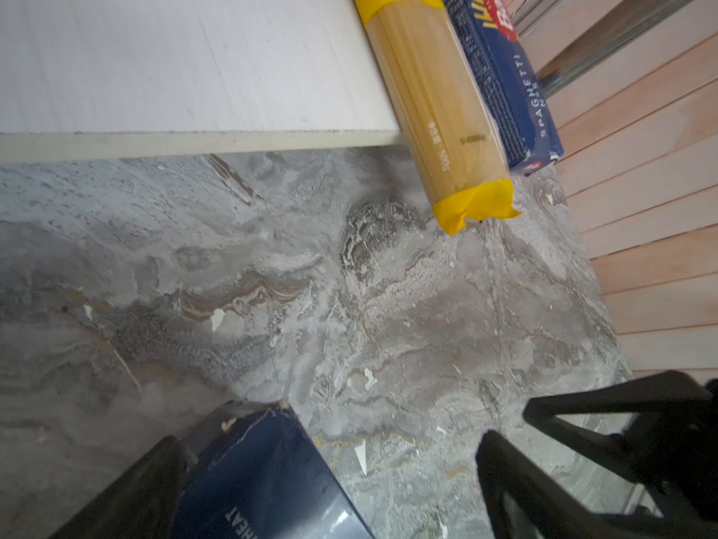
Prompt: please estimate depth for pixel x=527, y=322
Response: 38 cm

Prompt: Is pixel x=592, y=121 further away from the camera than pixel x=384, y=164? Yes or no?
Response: yes

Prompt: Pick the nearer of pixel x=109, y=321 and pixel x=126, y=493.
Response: pixel x=126, y=493

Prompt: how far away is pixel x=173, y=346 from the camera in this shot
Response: 16 cm

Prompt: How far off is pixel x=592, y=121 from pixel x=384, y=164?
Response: 52 cm

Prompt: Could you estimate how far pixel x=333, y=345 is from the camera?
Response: 22 cm

